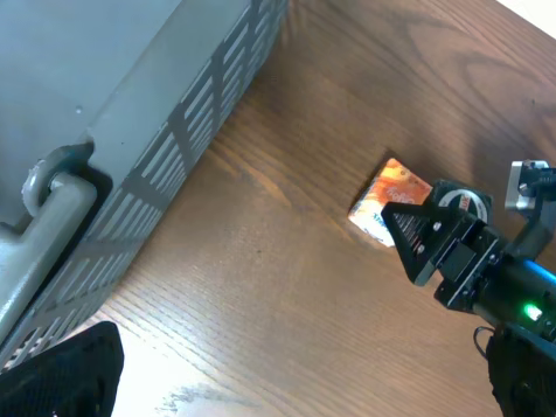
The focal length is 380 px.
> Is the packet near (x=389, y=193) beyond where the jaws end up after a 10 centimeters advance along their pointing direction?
yes
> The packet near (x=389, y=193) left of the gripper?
no
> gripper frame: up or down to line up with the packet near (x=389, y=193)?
down
